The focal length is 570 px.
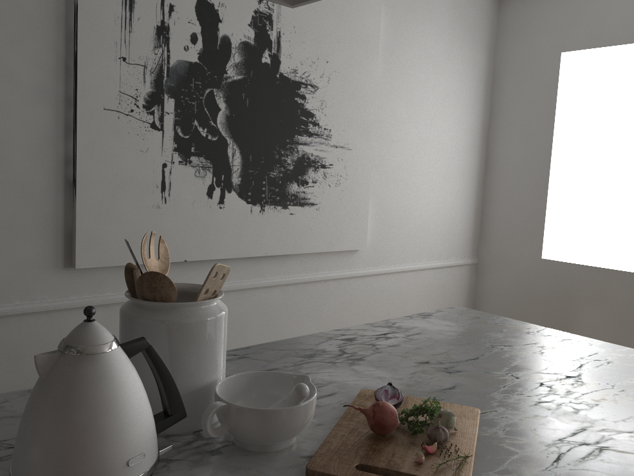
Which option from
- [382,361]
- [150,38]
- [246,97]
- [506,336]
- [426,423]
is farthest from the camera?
[246,97]

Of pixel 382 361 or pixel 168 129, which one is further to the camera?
pixel 168 129

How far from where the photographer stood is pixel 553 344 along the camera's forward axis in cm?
152

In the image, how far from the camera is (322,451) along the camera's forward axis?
2.75 feet

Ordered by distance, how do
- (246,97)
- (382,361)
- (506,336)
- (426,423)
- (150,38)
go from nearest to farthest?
(426,423) → (382,361) → (506,336) → (150,38) → (246,97)

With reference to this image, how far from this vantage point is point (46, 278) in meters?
2.08

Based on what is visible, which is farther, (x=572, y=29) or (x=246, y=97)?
(x=572, y=29)

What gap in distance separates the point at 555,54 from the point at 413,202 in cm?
126

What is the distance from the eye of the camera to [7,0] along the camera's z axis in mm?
1887

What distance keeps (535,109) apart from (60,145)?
2800 millimetres

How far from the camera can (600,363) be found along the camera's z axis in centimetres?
137

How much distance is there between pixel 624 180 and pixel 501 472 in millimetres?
3295

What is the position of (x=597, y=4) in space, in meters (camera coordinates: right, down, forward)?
(1.62, -1.34, 3.28)

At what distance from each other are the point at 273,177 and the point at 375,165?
74 centimetres

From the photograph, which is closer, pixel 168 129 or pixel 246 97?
pixel 168 129

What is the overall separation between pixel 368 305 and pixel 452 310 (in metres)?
1.41

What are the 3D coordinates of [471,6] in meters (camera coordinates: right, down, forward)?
(0.96, -1.44, 3.55)

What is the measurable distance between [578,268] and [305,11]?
2173mm

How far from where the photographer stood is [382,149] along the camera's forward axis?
317cm

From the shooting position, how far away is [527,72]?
3.61m

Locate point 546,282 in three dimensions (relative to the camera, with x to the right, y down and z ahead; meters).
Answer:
(1.43, 0.28, 3.57)

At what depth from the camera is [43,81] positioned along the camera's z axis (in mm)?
1989

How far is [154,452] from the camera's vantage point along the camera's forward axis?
74 cm
